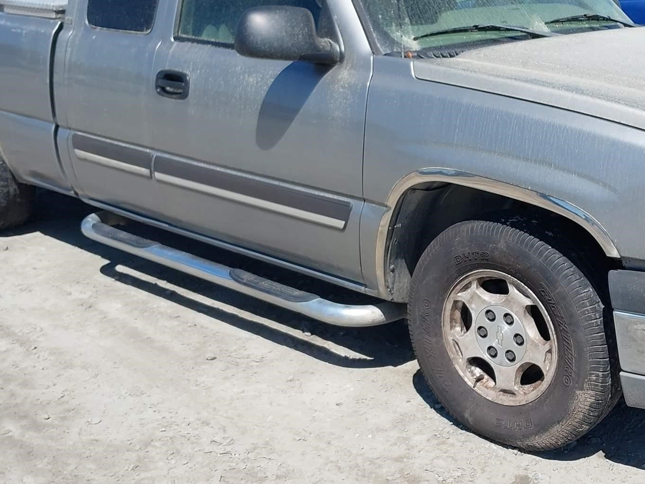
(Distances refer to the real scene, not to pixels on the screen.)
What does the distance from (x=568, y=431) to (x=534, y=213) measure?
0.76 m

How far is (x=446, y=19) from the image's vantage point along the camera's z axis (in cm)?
376

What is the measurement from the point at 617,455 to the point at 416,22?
182cm

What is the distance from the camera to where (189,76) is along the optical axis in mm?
4233

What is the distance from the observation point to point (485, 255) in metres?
3.29

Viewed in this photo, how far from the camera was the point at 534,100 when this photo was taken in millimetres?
3105

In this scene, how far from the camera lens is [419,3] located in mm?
3771

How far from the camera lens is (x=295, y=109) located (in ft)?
12.5

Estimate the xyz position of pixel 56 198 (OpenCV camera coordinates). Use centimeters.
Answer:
(-190, -33, 710)

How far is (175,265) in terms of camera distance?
15.1 feet

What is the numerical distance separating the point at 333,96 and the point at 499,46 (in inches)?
27.4

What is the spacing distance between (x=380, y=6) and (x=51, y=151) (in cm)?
227

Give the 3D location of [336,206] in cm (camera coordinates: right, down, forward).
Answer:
(6, -14, 376)

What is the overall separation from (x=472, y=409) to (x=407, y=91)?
1.20 metres

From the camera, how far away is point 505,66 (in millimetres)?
3393

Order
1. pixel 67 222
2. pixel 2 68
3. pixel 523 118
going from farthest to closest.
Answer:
pixel 67 222 > pixel 2 68 > pixel 523 118

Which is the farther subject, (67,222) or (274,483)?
(67,222)

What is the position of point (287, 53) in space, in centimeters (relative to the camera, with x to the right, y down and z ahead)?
(-13, -72, 360)

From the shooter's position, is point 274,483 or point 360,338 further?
point 360,338

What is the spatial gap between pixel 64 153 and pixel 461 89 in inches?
101

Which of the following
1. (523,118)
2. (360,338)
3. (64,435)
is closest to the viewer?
(523,118)

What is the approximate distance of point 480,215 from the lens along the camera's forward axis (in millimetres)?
3445
